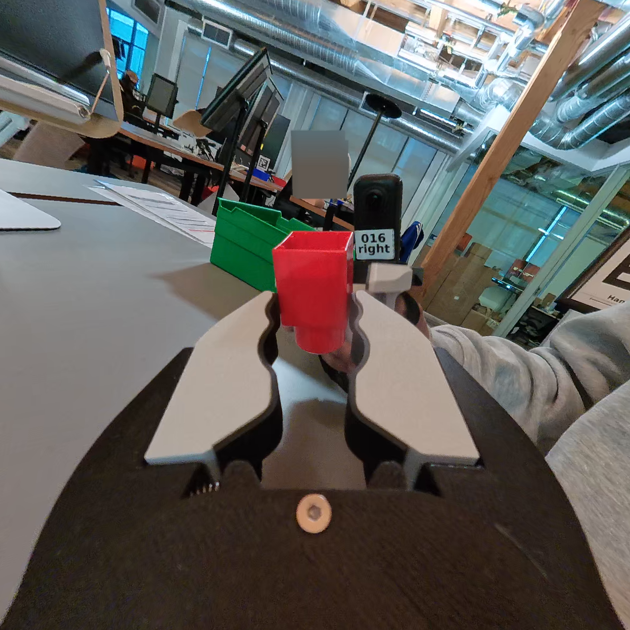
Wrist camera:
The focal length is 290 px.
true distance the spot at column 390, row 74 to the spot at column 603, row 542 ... 5.8 meters
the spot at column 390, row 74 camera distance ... 4.4 meters
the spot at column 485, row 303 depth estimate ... 5.0 meters
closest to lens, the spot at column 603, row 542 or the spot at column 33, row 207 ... the spot at column 603, row 542
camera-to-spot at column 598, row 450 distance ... 0.2 meters
